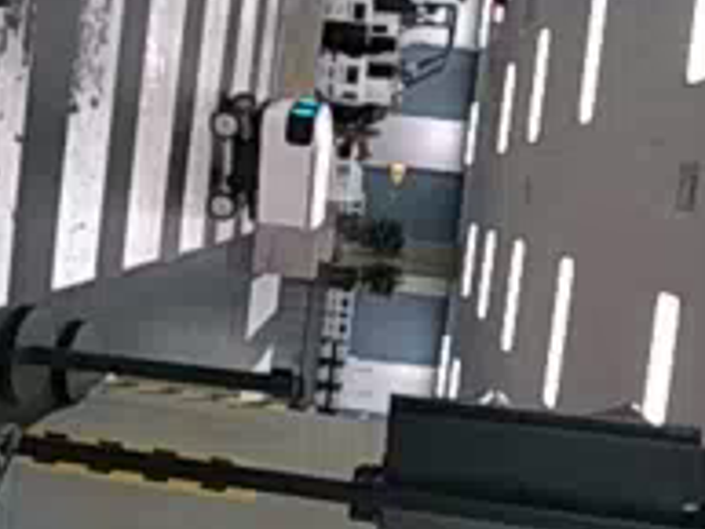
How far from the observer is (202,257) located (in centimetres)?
490.5

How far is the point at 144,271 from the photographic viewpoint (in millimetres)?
3735

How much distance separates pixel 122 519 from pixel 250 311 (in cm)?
444.2

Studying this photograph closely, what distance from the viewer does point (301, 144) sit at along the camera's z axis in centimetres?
469.5

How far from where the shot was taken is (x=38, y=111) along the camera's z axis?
2371mm

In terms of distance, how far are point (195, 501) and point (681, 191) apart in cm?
319.2

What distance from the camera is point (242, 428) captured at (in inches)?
115.35

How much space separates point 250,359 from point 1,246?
16.547 ft

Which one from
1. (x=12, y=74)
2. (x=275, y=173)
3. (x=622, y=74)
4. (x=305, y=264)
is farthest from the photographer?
(x=305, y=264)

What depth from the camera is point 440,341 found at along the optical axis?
38.598 feet

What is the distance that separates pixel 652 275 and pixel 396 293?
7.06m

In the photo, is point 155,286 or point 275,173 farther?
point 275,173

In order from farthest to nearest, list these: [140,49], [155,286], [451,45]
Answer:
1. [451,45]
2. [155,286]
3. [140,49]

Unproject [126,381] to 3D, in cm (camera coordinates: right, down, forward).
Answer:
(-99.1, 50.7, 341.8)

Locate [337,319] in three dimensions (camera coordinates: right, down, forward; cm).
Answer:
(-24.1, 79.0, 1168.6)

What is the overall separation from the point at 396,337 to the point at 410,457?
393.31 inches

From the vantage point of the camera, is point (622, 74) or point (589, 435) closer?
point (589, 435)

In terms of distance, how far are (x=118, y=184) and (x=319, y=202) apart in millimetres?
1912

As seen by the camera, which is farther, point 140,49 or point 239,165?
point 239,165

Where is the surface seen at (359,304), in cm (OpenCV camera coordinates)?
(8.0, 57.8, 1173.9)

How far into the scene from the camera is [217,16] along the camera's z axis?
14.564ft

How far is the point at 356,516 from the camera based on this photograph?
5.847 feet

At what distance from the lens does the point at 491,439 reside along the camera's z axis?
1.82 m
